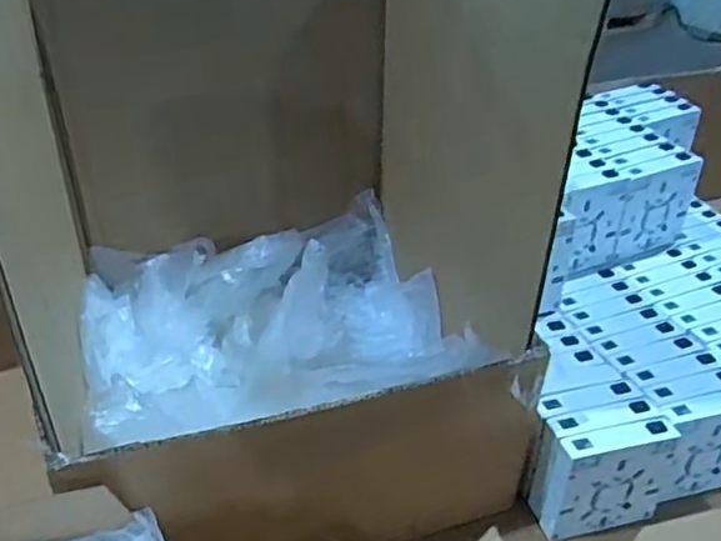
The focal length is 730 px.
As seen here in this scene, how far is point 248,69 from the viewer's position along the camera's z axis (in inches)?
24.27

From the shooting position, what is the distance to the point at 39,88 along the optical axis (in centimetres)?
54.6

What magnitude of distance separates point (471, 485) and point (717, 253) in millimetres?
363

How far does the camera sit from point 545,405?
0.525m

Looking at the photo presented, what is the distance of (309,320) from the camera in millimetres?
538

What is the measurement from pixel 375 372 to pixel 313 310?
0.064m

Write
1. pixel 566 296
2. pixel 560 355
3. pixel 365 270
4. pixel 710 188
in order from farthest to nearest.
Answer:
pixel 710 188
pixel 365 270
pixel 566 296
pixel 560 355

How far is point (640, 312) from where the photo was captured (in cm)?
61.9

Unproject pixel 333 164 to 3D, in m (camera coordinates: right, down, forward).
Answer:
(-0.025, -0.097, 0.692)

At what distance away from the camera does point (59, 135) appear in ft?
1.854

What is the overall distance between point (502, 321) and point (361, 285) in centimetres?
28.1

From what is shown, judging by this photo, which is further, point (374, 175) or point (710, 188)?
point (710, 188)

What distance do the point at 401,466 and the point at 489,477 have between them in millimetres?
65

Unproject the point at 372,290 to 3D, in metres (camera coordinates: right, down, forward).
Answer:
(0.012, 0.021, 0.718)

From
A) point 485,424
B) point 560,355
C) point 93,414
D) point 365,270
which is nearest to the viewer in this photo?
point 93,414

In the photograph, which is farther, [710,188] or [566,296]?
[710,188]

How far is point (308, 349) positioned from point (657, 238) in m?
0.369

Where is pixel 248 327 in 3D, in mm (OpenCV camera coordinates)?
(-95, 50, 621)

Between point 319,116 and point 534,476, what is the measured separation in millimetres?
356

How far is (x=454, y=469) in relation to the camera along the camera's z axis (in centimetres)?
51.5

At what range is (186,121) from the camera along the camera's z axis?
625 millimetres

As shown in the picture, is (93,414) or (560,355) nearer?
(93,414)

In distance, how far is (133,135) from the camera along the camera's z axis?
60.9 centimetres
